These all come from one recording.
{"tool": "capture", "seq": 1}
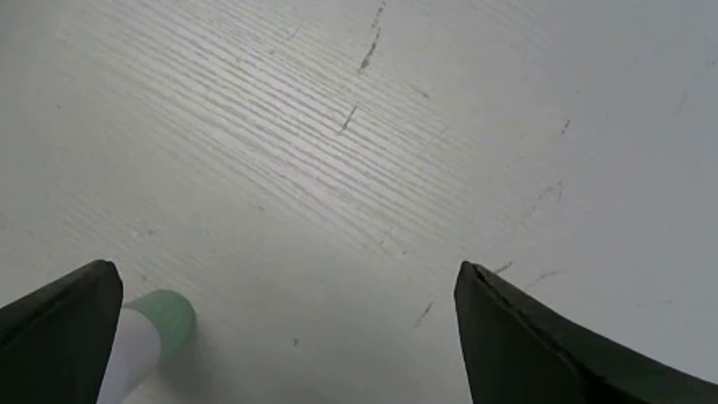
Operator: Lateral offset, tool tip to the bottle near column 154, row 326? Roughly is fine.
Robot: left by 57 millimetres
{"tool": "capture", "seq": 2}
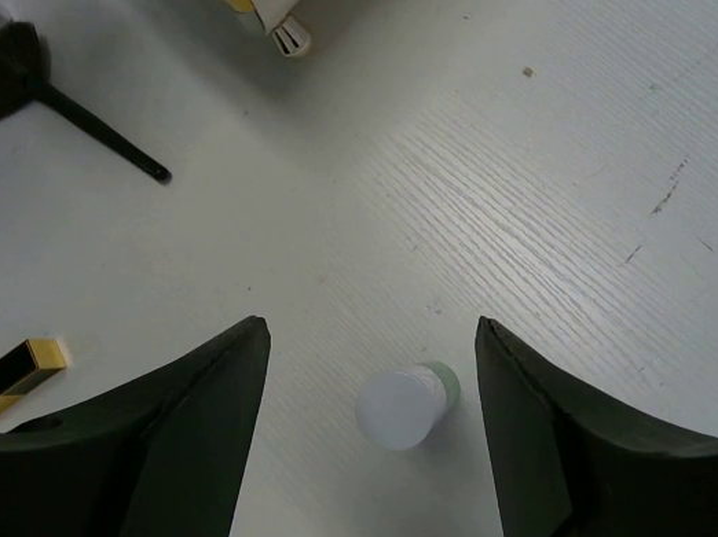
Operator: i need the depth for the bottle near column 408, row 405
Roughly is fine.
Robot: about 200 millimetres
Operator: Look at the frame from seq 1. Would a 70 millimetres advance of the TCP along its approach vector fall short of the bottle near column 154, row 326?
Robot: no
